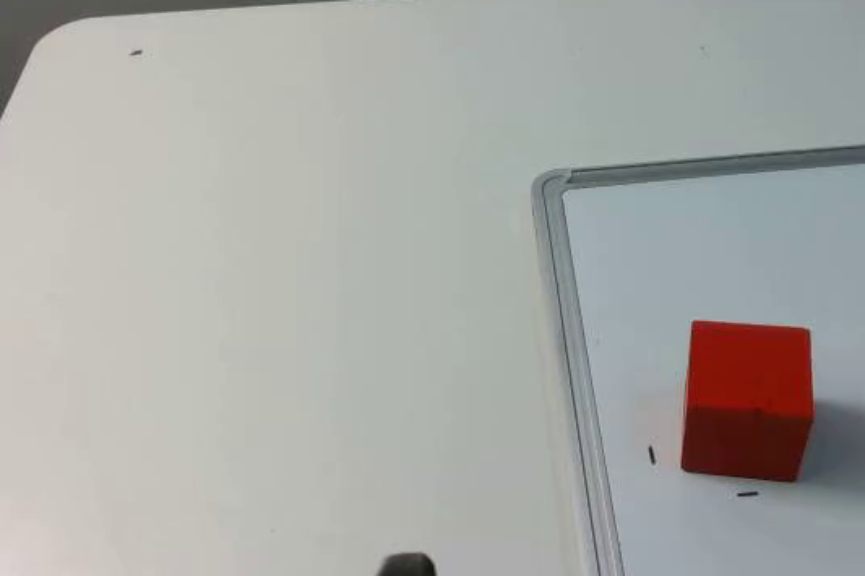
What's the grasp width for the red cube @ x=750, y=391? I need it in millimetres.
49 millimetres or so.
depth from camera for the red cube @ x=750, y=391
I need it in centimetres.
I'd say 41.3 centimetres.
